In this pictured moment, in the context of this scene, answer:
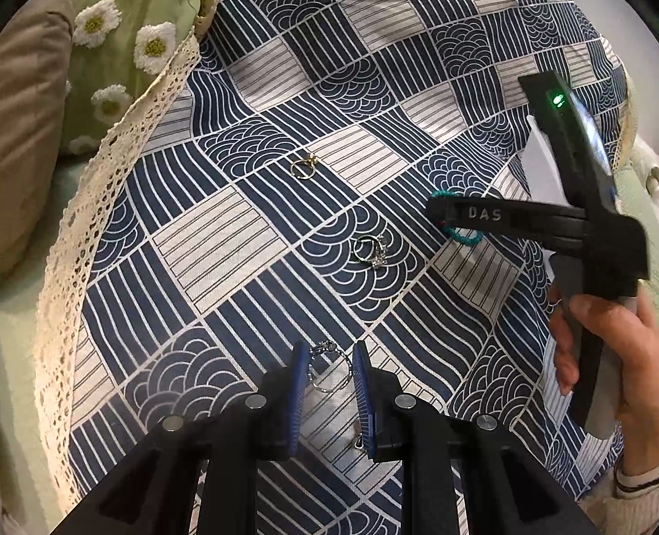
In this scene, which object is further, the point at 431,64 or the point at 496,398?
the point at 431,64

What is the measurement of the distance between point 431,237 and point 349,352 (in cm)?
11.5

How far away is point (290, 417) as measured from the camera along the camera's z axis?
0.240 ft

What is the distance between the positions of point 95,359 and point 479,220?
0.25 m

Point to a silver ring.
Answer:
(330, 369)

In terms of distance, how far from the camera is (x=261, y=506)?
107 mm

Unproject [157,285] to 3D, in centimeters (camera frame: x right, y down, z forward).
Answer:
(-11.1, 1.0, 15.1)

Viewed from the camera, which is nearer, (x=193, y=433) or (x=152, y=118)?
(x=193, y=433)

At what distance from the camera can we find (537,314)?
0.20m

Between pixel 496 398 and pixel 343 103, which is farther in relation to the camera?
pixel 343 103

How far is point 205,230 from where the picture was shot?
0.17 meters

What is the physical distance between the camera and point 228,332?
0.488ft

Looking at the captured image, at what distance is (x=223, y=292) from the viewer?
159mm

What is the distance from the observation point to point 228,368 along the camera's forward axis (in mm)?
140

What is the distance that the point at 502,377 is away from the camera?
169 millimetres

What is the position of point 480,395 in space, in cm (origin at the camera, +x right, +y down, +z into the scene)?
(11.0, 9.1, 16.1)

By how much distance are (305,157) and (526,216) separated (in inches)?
7.04

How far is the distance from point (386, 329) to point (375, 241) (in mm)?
64
